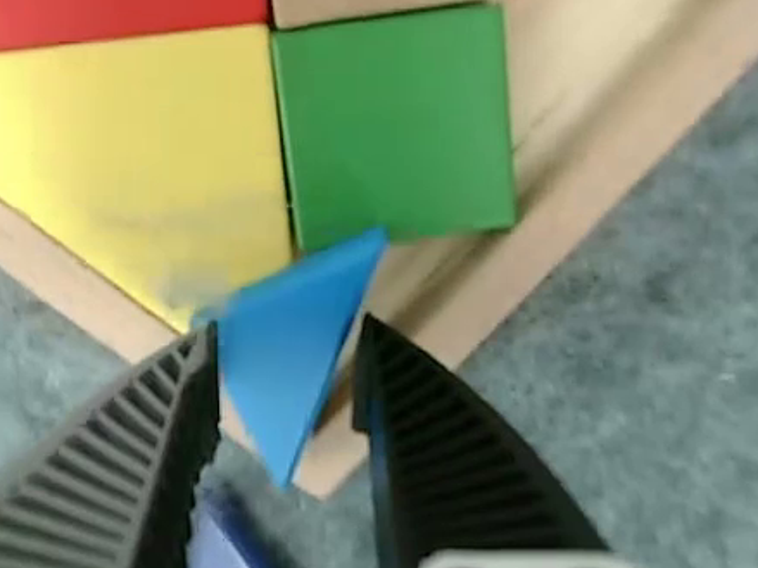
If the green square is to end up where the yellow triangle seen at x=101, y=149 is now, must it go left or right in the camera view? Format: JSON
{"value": "left"}

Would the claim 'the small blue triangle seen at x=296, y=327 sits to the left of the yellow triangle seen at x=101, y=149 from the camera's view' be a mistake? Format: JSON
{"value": "yes"}

